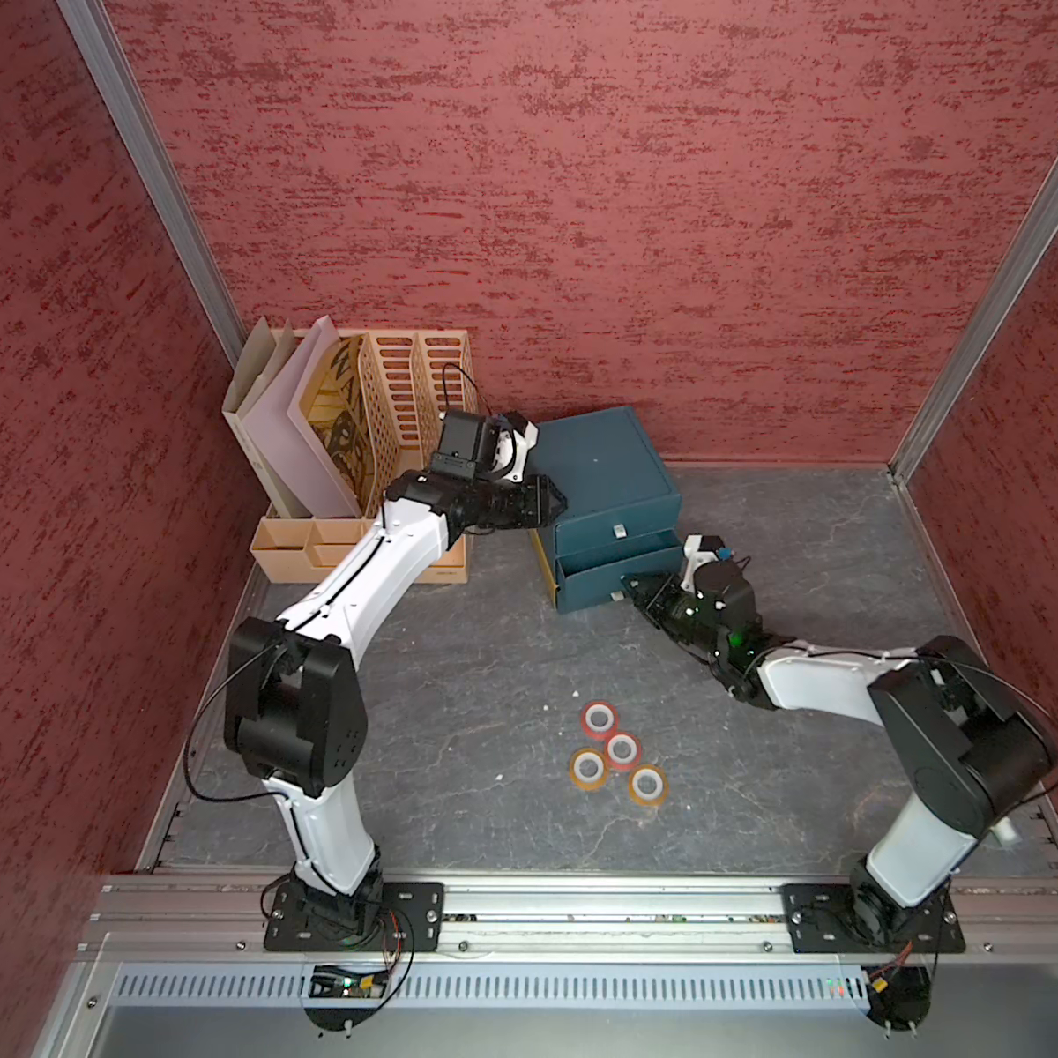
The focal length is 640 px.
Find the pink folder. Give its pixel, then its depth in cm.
(270, 420), 91.2 cm
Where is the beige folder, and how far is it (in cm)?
(265, 353), 97.9 cm
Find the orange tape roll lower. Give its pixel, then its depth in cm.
(647, 786), 85.9 cm
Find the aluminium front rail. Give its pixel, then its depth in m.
(532, 923), 0.767 m
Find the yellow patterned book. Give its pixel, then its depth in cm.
(342, 406), 102.9 cm
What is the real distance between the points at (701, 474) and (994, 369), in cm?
49.8
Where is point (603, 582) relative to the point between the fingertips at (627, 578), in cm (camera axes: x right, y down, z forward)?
-3.6, 0.3, -2.1
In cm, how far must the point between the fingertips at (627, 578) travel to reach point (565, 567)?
9.3
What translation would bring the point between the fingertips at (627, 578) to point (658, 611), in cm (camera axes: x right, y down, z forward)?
3.2, 3.5, -9.5
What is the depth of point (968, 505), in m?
1.078
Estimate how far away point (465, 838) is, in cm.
81.5
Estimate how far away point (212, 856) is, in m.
0.798
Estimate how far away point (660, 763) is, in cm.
87.7
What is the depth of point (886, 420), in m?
1.195
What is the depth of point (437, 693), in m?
0.939
